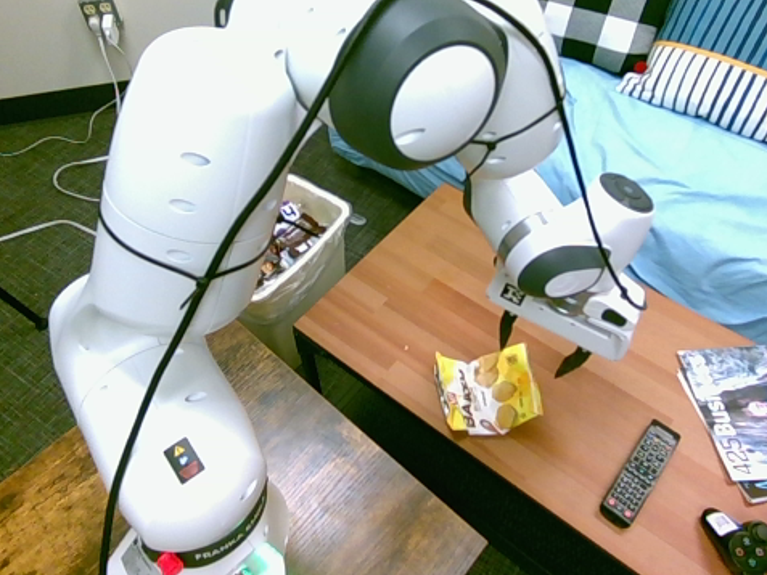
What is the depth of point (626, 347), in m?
0.80
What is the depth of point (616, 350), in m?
0.81
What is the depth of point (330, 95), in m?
0.35
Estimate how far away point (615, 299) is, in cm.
76.8
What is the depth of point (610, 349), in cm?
81.7
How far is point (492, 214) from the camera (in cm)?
71.6
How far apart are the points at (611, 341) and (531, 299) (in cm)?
11.4
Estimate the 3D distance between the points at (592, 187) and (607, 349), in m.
0.25
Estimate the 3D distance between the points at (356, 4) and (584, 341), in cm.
63.0
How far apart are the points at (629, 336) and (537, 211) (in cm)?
22.8
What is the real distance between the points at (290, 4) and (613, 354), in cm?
64.7
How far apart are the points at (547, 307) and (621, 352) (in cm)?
10.8
